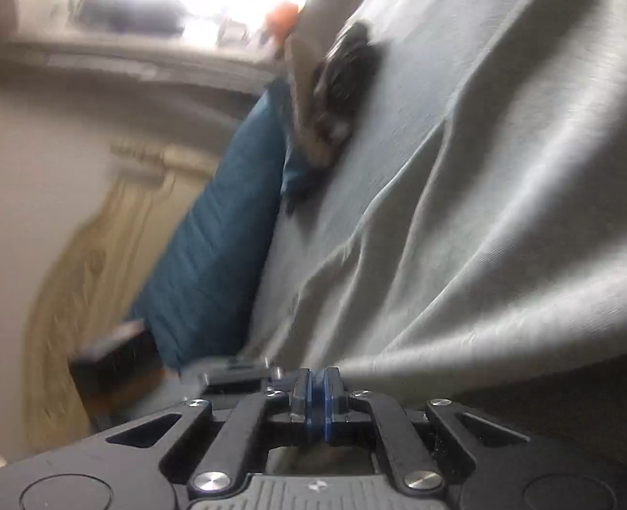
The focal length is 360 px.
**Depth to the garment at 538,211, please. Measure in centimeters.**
About 13.2cm.

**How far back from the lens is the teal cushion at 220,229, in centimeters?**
About 86.1cm.

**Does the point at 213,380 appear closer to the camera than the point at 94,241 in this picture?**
Yes.

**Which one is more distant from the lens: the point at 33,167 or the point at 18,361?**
The point at 33,167.

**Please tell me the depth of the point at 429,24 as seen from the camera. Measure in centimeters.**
About 29.8cm.

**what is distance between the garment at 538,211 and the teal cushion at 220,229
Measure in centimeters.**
About 79.9cm.

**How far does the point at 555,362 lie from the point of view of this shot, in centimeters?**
About 10.5cm.

